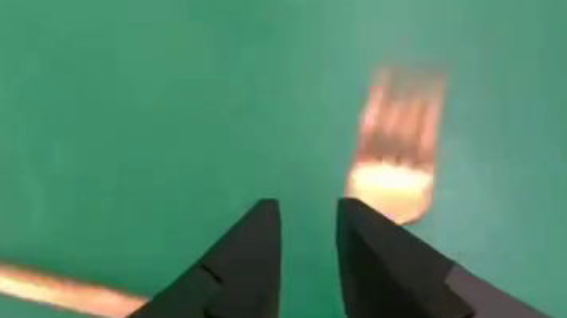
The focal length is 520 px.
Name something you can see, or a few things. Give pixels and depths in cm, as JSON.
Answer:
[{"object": "gold fork", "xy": [394, 148], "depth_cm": 16.2}]

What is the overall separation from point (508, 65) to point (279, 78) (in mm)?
72

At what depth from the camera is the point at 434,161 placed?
0.526ft

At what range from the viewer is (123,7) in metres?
0.176

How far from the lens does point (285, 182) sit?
16.3cm

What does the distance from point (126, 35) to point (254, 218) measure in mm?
108

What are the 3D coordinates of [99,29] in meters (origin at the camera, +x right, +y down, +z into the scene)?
(-0.064, -0.045, 0.176)

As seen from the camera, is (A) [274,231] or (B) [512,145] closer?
(A) [274,231]

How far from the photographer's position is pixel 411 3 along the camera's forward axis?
16.8 cm

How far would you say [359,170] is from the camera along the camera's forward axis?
162 millimetres

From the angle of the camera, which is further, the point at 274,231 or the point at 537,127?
the point at 537,127

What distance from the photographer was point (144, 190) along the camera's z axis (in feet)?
0.547

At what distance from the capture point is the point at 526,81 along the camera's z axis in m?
0.161

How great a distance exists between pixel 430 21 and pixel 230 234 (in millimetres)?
113

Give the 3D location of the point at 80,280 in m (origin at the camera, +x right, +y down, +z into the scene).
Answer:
(-0.065, 0.039, 0.165)

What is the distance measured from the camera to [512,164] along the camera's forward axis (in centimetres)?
15.8

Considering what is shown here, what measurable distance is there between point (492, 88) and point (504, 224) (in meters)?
0.042

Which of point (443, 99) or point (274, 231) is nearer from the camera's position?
point (274, 231)
